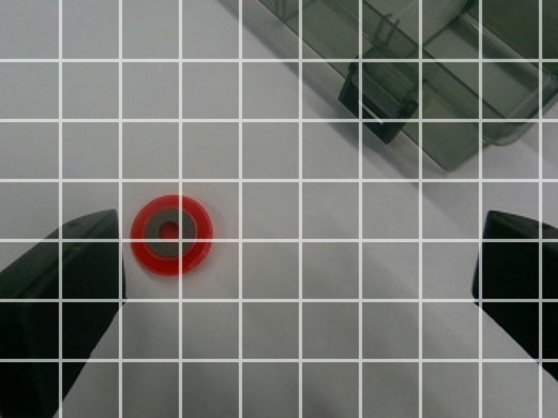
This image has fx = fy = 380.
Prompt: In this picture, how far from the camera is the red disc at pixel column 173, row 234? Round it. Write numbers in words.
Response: Thirteen centimetres.

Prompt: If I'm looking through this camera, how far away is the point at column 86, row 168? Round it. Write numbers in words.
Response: Fourteen centimetres.

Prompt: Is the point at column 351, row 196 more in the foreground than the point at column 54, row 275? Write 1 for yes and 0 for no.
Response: 0

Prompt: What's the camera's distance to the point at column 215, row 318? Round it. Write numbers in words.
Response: Thirteen centimetres.

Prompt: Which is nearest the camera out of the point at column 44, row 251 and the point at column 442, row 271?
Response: The point at column 44, row 251.

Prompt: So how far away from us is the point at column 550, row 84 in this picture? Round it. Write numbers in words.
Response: Sixteen centimetres.

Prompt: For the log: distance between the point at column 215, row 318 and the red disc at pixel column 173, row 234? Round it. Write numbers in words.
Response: Three centimetres.

